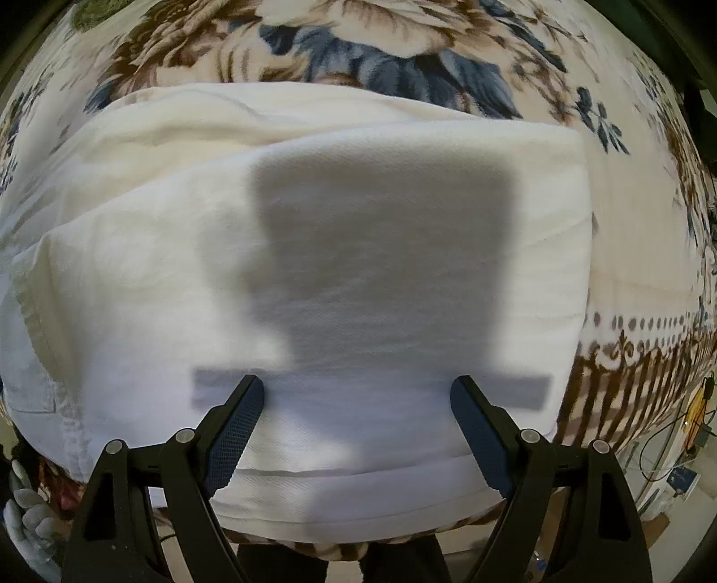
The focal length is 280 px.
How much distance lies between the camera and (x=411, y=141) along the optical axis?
0.095m

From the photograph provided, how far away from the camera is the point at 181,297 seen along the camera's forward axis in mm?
109

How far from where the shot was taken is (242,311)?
0.113 m

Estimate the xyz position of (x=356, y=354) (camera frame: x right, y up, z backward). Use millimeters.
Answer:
(-1, -23, -119)

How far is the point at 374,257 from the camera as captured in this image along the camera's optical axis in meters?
0.110

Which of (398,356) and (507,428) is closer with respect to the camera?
(507,428)

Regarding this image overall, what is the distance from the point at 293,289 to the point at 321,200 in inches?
1.50

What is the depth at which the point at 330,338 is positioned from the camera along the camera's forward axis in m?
0.117

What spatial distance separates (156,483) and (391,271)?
0.115 m

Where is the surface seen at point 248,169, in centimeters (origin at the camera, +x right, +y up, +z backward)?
(-4.5, 5.4, -9.7)

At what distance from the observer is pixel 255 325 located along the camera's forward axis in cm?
11.4

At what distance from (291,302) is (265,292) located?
0.012 meters

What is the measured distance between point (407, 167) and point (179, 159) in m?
0.113

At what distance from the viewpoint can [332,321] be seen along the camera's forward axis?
116 millimetres

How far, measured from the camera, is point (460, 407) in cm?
11.0

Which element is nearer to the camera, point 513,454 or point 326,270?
point 513,454

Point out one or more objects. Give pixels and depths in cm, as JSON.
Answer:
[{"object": "white pants", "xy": [359, 269], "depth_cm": 11.1}]
